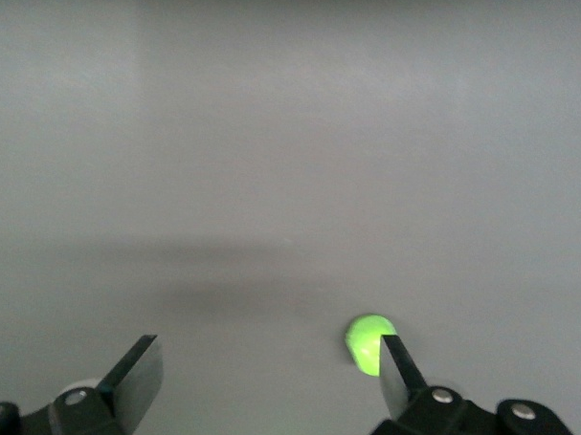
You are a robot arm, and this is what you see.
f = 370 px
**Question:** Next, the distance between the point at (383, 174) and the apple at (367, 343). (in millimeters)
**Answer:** Straight line: 228 millimeters.

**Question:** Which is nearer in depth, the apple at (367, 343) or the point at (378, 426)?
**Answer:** The point at (378, 426).

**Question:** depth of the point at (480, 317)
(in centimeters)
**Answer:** That's 54.6 centimeters.

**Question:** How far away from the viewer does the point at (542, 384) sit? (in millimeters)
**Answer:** Roughly 567 millimeters from the viewpoint.

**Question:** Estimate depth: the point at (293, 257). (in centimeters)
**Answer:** 52.9 centimeters or so.

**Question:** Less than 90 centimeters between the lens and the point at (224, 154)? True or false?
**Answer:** True.

